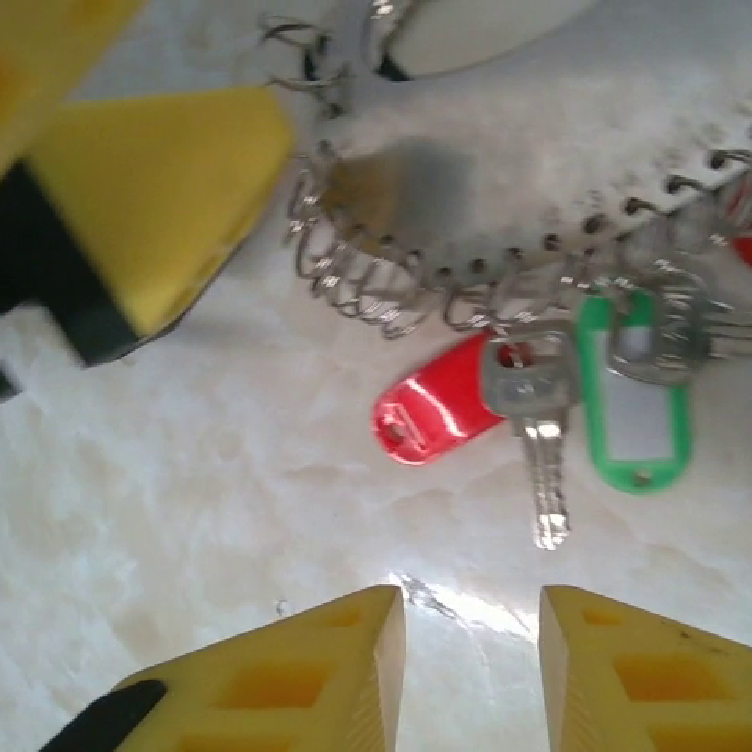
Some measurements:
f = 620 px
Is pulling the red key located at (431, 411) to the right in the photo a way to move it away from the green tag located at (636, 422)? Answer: no
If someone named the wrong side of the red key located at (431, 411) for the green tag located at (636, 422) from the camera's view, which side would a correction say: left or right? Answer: right
